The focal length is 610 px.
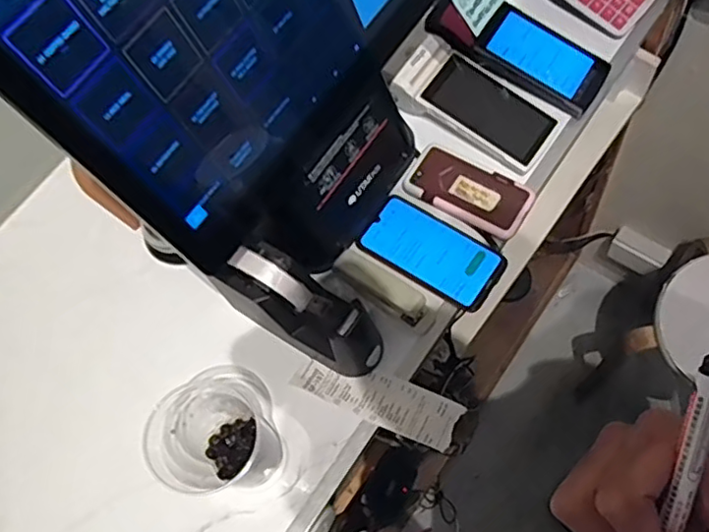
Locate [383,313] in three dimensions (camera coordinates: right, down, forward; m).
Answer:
(0.034, 0.053, 0.662)

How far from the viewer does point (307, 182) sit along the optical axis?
603mm

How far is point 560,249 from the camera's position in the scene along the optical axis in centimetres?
138.9

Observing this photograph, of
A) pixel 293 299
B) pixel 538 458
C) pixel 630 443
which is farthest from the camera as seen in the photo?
pixel 538 458

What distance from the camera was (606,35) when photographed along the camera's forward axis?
29.37 inches

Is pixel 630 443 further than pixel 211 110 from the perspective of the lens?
No

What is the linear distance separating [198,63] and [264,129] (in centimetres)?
6.9

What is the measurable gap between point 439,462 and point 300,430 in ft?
2.452

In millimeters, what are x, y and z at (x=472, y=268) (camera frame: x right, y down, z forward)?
(130, 5, 654)

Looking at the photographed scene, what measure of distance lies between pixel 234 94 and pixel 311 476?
1.167 feet

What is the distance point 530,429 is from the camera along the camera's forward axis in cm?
130.8

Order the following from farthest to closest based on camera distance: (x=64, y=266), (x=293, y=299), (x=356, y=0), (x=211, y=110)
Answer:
(x=64, y=266), (x=293, y=299), (x=356, y=0), (x=211, y=110)

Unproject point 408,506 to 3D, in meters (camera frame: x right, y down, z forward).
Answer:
(0.113, 0.503, 1.213)

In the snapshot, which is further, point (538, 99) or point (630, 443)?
point (538, 99)

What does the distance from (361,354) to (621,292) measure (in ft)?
3.420

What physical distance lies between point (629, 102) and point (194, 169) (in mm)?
712

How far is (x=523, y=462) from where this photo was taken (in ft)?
4.185

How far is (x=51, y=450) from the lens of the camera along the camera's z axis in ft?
2.124

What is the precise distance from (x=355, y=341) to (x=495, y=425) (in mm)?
836

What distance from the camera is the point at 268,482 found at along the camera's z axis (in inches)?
23.63

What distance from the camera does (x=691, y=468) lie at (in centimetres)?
21.2

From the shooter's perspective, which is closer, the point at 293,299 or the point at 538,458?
the point at 293,299

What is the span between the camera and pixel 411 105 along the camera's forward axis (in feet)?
2.396
